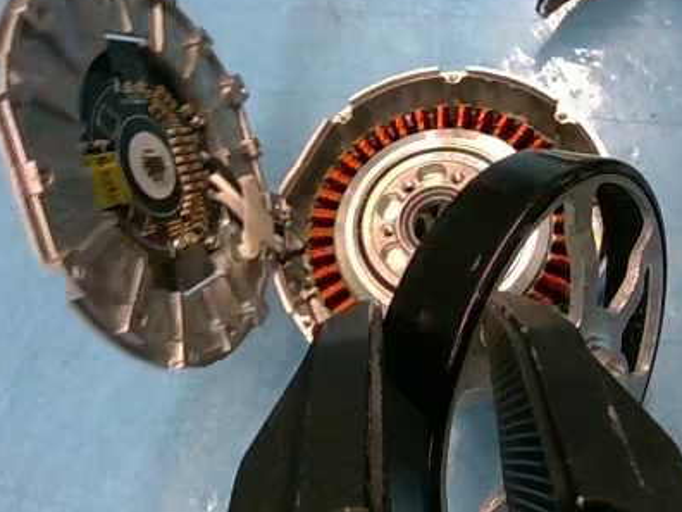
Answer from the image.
How far away does point (45, 254) sit from the point where this was shot? Round it. Say it as you would aloud. Twelve centimetres.
How far away does point (121, 188) sit from the point where this was shot? Round it. Say it as you would aloud. Fifteen centimetres.
How far away does the spoked rotor at (421, 343) sit from the point where this was shot? Round it. Say it as you would aloud. Ten centimetres.
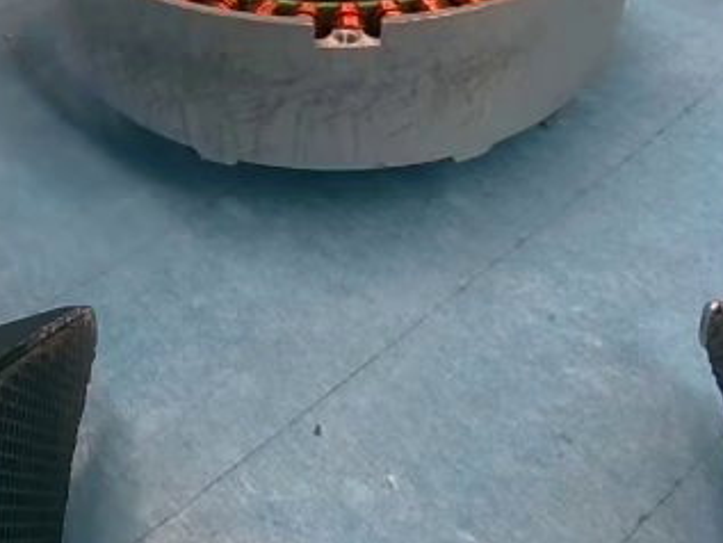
How far away does point (680, 395) sit from the point where this was shot? Round it. Say it as you would aloud. Twelve centimetres.
How far away does point (420, 122) sit from the point where this was shot? Round it. Say it as you would aloud. Twelve centimetres.
How far away does point (573, 35) sit from the point where this was shot? Round it. Say it as you would aloud. Twelve centimetres.
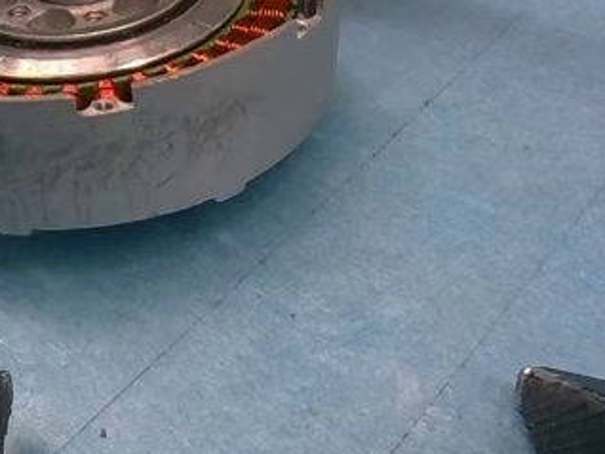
How far away does the housing at (80, 67) sit from the point where this was shot? Round it. Say it as you would aloud. Twelve centimetres.
How far away does point (527, 428) sit from the point where this was shot? Round it. Say it as you would aloud. Ten centimetres.
How far away does point (288, 149) sit from the point where this was shot? Round it. Say it as you would aloud. Thirteen centimetres.
